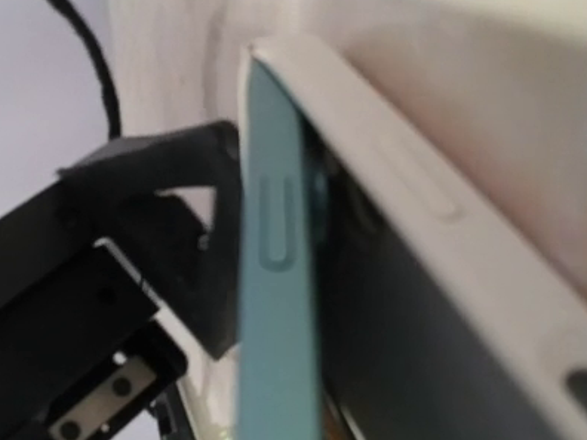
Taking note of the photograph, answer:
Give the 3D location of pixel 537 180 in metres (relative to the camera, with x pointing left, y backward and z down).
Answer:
(-0.027, -0.083, -0.005)

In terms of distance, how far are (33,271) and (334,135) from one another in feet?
0.407

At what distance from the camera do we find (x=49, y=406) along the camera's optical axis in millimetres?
187

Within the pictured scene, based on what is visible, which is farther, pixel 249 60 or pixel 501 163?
pixel 249 60

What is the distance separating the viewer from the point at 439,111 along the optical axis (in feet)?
0.332

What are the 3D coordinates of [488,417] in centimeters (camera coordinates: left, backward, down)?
(-2.1, -7.9, 2.1)

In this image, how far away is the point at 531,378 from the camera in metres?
0.062

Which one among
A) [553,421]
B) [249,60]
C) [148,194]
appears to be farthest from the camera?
[148,194]

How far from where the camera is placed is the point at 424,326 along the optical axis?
0.293ft

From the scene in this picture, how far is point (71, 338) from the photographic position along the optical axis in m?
0.195

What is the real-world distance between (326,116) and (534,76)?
0.029m

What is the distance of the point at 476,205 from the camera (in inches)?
3.20

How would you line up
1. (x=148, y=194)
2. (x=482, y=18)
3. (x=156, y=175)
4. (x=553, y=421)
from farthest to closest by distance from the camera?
(x=148, y=194) → (x=156, y=175) → (x=482, y=18) → (x=553, y=421)

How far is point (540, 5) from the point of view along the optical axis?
76 millimetres

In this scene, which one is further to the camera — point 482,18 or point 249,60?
point 249,60

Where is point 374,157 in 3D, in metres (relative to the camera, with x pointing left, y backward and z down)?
(-0.009, -0.089, -0.007)

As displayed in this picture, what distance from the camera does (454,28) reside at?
93 millimetres

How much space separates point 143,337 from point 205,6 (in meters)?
0.100

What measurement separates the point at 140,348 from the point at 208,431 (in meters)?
0.217

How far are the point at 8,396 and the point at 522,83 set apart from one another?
151 millimetres

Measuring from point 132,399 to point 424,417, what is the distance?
129 mm

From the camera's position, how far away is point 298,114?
105 mm

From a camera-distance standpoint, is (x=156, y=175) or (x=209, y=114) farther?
(x=209, y=114)
